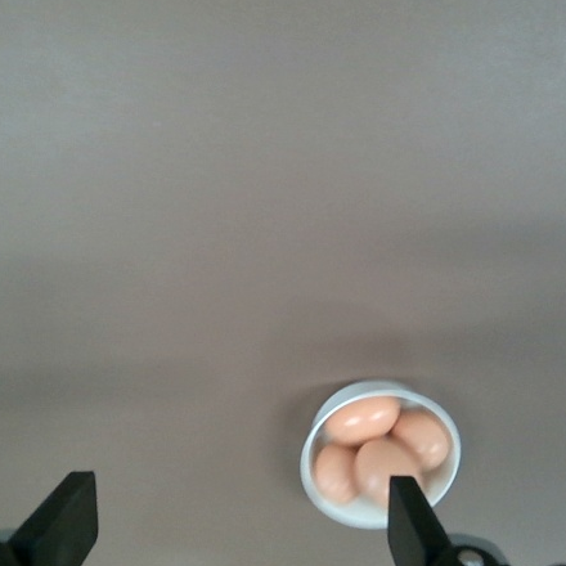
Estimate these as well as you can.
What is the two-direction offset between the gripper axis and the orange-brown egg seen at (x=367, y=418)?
right: 79 millimetres / down: 51 millimetres
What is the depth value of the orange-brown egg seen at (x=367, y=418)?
375 millimetres
